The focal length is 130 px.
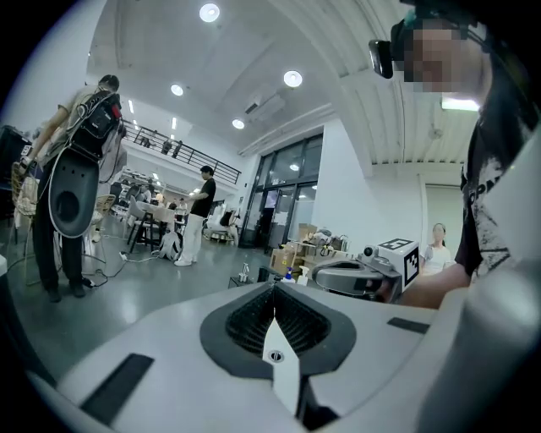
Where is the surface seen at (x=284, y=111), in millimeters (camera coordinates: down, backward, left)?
(-3954, -3846, -420)

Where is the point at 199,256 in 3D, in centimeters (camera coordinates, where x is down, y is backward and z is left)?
(75.0, -226.5, 146.2)

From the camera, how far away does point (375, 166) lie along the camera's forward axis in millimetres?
2137

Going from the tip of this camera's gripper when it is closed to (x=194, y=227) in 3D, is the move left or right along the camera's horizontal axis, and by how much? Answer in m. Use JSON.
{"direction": "left", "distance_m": 1.209}

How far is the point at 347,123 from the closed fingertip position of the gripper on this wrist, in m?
2.00

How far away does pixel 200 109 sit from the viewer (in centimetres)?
401.2

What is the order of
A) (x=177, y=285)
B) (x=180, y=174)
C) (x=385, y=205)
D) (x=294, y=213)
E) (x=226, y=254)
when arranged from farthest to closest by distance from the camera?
(x=180, y=174) > (x=294, y=213) > (x=226, y=254) > (x=385, y=205) > (x=177, y=285)

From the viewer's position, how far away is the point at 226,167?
5843 mm

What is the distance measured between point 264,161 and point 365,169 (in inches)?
182.24

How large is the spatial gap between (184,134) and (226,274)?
6.93 metres

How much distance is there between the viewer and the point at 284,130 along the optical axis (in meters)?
4.34

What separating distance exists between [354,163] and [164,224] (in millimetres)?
4149

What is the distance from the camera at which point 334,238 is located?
6.185 ft

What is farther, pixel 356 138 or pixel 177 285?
pixel 356 138

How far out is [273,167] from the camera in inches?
204.40

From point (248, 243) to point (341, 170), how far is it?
3.75 meters

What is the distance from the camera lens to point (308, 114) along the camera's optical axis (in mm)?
3390

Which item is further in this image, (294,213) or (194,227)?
(294,213)

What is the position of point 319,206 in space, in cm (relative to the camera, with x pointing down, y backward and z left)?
(-29.0, -294.2, -110.4)

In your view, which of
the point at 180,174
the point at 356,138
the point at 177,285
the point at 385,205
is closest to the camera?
the point at 177,285

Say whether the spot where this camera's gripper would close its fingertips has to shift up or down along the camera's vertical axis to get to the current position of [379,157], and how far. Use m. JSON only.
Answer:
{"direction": "up", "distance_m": 1.233}

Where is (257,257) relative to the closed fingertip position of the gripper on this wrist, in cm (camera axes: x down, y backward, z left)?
(102.5, -333.6, 44.1)

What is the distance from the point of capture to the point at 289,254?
2.46 meters

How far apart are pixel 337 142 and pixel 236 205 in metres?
4.68

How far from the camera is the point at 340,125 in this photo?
291.5 centimetres

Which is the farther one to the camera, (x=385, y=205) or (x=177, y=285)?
(x=385, y=205)

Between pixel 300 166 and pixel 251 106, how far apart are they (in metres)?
2.63
